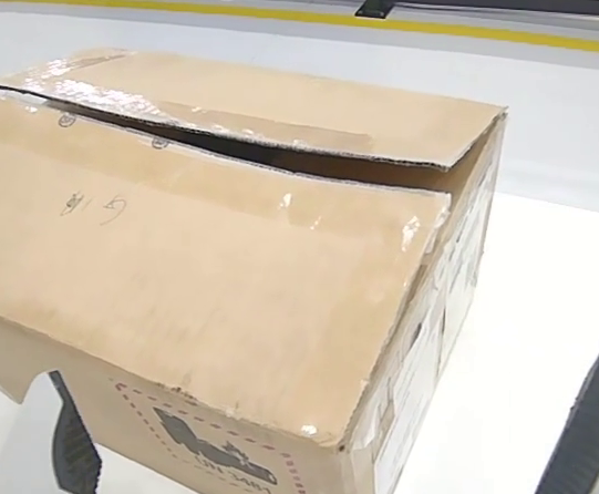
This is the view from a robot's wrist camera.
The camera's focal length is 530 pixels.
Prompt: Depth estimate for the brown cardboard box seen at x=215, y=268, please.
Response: 239mm

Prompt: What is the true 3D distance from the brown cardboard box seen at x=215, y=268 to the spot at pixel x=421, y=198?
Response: 94mm

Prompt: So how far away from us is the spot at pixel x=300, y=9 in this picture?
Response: 2451mm

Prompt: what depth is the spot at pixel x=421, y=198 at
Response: 230mm

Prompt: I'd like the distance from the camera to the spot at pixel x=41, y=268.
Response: 263mm

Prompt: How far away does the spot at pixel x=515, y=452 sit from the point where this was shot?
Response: 328mm

